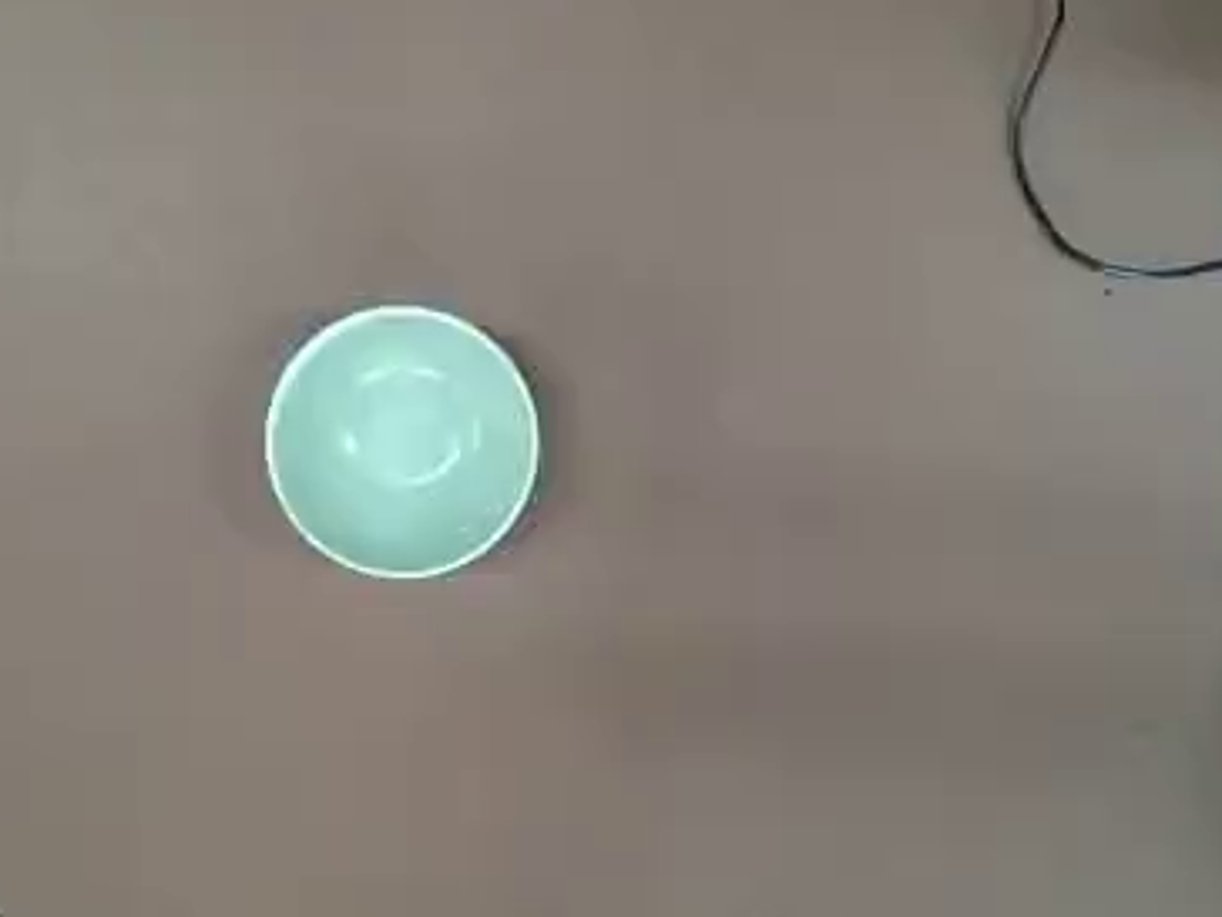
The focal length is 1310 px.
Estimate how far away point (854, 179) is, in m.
0.613
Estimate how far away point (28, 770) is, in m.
0.656
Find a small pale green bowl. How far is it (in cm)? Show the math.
Position in the image: (404, 431)
Edges: (266, 441), (538, 441)
Apparent size = 538 - 266 = 272 px
Actual size ~ 12.4 cm
Depth = focal length * actual size / apparent size = 1310 * 12.4 / 272 = 59.7 cm
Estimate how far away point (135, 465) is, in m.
0.636
